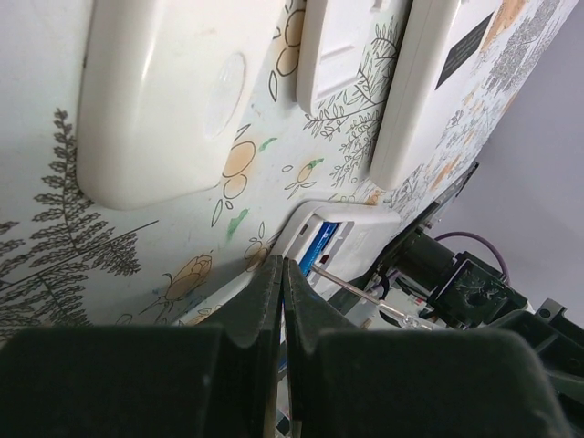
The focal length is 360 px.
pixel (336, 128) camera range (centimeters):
13.6
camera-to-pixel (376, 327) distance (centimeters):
96.7
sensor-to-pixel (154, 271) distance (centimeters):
10.1
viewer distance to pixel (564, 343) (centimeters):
21.5
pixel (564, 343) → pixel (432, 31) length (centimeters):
20.7
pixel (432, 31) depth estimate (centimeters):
11.9
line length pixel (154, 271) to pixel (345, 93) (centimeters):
8.7
